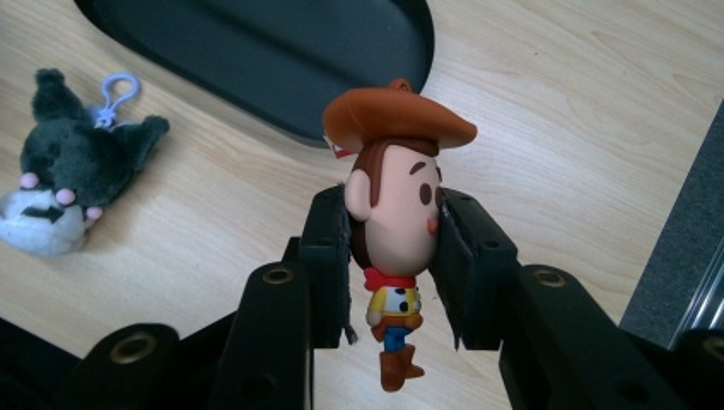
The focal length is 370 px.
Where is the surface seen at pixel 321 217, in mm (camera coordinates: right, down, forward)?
(-9, 3, 88)

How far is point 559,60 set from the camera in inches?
12.09

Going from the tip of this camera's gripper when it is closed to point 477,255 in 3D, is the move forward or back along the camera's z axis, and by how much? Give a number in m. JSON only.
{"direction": "back", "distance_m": 0.038}

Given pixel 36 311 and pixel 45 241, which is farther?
pixel 36 311

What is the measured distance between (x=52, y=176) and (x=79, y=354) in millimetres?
143

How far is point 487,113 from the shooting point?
303 mm

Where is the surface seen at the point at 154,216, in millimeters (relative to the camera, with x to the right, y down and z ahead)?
(-165, 9, 296)

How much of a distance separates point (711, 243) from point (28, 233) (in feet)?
4.364

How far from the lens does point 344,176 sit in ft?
0.981

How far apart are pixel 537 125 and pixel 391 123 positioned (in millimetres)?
256

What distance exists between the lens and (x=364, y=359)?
29.1cm

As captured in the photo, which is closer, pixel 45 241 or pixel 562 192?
pixel 45 241

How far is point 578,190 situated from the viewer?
11.86 inches

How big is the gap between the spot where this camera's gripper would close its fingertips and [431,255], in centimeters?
2.1

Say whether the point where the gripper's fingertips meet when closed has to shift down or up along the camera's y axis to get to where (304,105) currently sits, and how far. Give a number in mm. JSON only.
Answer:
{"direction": "up", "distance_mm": 87}

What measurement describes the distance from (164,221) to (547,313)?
30.0 centimetres

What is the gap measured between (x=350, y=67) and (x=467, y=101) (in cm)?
9.9

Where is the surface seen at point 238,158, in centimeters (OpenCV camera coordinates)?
(-9.9, -3.8, 29.9)

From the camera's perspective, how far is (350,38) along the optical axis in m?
0.302

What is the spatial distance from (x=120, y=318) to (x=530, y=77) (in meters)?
0.384

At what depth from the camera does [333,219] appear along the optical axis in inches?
3.42

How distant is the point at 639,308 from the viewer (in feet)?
3.105

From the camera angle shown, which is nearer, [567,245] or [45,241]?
[45,241]

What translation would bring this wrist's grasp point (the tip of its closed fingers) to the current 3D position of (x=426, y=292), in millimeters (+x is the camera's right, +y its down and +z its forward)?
(43, 64, 182)

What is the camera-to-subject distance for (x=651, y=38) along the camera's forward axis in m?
0.310
